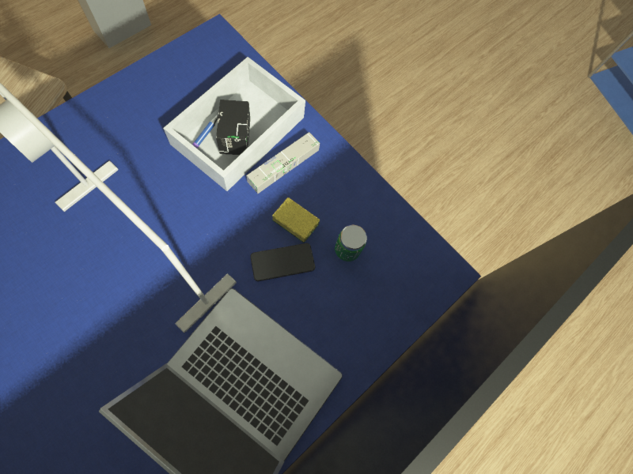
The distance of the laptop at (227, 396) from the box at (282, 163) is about 22.2 inches.
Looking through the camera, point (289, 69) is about 89.3 inches away.
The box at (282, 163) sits 43.7 inches from the camera.
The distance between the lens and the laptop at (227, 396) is 36.9 inches.
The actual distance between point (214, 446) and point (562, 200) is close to 79.1 inches.
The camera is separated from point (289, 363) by 38.3 inches.
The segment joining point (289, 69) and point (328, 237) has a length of 58.0 inches.
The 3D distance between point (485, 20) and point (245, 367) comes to 96.1 inches.
